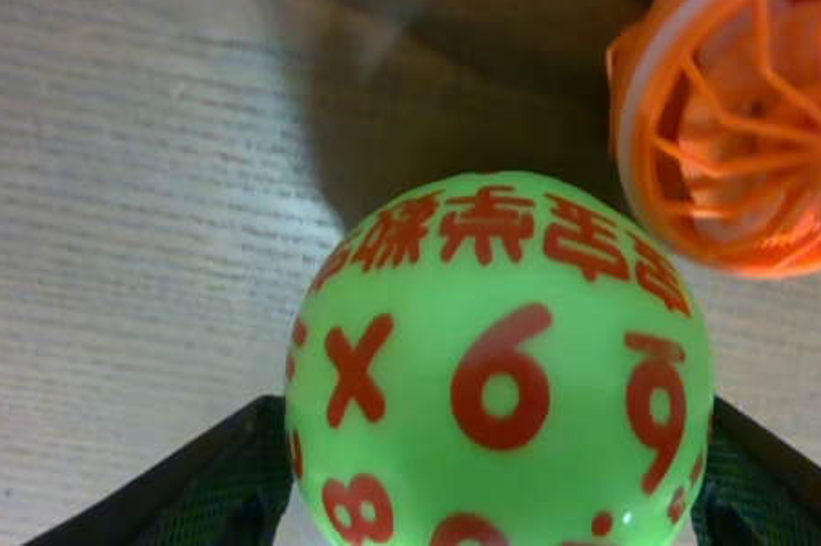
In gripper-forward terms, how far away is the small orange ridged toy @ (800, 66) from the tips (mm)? approx. 7 mm
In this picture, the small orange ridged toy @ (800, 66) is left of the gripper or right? right
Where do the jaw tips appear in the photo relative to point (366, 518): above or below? above
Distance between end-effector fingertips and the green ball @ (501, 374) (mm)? approx. 32 mm
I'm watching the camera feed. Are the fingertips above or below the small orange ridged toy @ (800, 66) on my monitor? below
